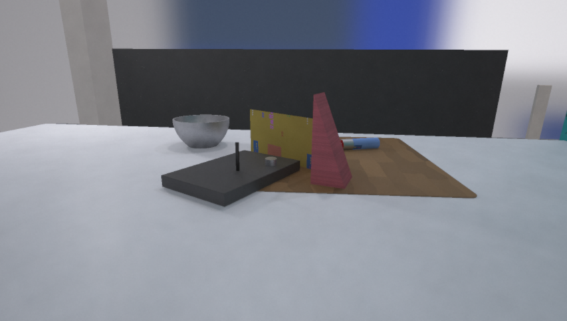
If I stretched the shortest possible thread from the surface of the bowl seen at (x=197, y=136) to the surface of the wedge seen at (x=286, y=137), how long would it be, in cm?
5.2 centimetres

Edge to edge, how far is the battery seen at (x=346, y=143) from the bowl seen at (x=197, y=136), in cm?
18.8 centimetres

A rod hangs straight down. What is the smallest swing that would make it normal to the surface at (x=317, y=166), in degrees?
90°

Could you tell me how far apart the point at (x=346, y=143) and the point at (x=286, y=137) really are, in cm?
11.8 centimetres

